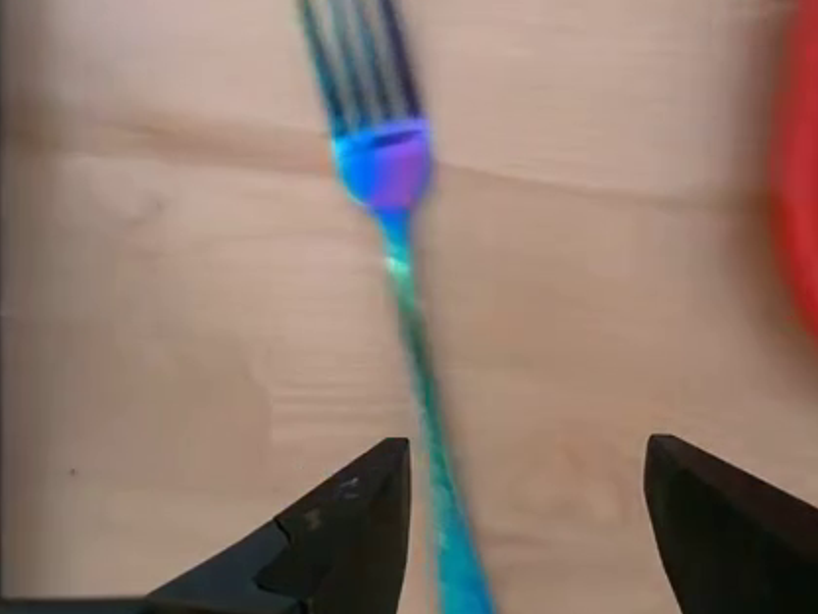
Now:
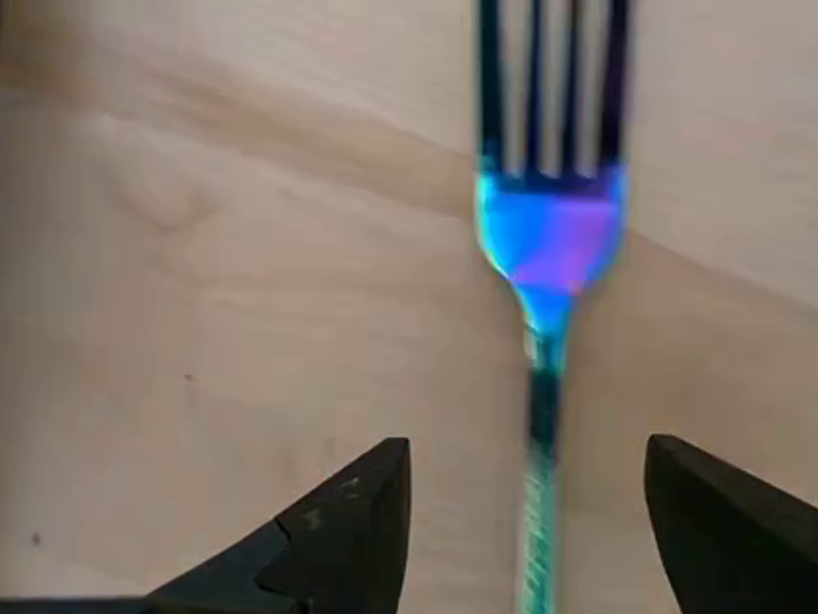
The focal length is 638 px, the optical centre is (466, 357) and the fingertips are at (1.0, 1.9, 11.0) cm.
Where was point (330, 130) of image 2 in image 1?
[231, 135]
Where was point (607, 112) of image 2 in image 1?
[402, 74]
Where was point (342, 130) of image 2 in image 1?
[239, 133]
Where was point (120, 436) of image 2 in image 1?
[124, 381]
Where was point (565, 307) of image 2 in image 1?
[404, 219]
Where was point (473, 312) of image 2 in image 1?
[347, 240]
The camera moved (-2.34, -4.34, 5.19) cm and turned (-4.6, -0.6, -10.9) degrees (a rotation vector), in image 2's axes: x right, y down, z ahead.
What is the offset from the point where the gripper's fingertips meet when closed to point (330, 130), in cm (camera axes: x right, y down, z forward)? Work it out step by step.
Match in image 1: (231, 135)
Lens distortion: small
Corrected for the turn = (231, 135) rotated by (4.6, 0.6, 10.9) degrees = (283, 35)
Disparity in y = 35 − 130 = -95 px
Pixels from centre = 35 − 357 = -322 px
Depth = (focal length × move down − pixels from centre × move ahead) ÷ disparity = (638 × (-4.34) − (-322) × 5.19) ÷ (-95) = (-2768.92 − (-1671.18)) ÷ (-95) = -1097.74 ÷ (-95) = 11.6 cm
Right of the camera = (x − centre x) × depth ÷ focal length = (330 − 466) × 11.6 ÷ 638 = -2.5 cm
Down from the camera = (y − centre y) × depth ÷ focal length = (130 − 357) × 11.6 ÷ 638 = -4.1 cm
Offset = (right, down, depth) − fingertips = (-2.5, -4.1, 11.6) − (1.0, 1.9, 11.0) = (-3.5, -6.0, 0.6) cm
Between the fingers? no
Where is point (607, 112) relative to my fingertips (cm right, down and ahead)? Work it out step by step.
Match in image 1: (402, 74)
Lens distortion: small
Corrected for the turn = (402, 74) rotated by (4.6, 0.6, 10.9) degrees = (468, 4)
Disparity in x = 468 − 607 = -139 px
Pixels from centre = 468 − 466 = 2 px
Depth = (focal length × move right − pixels from centre × move ahead) ÷ disparity = (638 × (-2.34) − 2 × 5.19) ÷ (-139) = (-1492.92 − 10.38) ÷ (-139) = -1503.3 ÷ (-139) = 10.8 cm
Right of the camera = (x − centre x) × depth ÷ focal length = (607 − 466) × 10.8 ÷ 638 = 2.4 cm
Down from the camera = (y − centre y) × depth ÷ focal length = (112 − 357) × 10.8 ÷ 638 = -4.1 cm
Offset = (right, down, depth) − fingertips = (2.4, -4.1, 10.8) − (1.0, 1.9, 11.0) = (1.4, -6.0, -0.2) cm
Between the fingers? no
